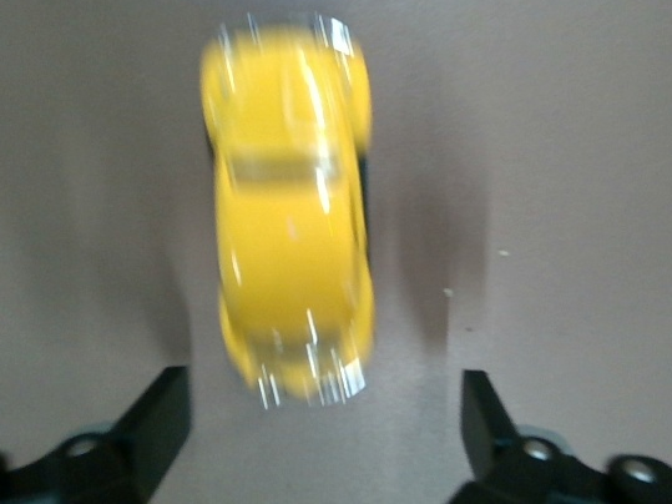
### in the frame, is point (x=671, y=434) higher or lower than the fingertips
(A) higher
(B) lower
(B)

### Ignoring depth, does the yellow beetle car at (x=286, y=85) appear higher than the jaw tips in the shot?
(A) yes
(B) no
(A)

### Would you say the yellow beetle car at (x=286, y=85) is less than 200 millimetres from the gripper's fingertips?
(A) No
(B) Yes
(B)

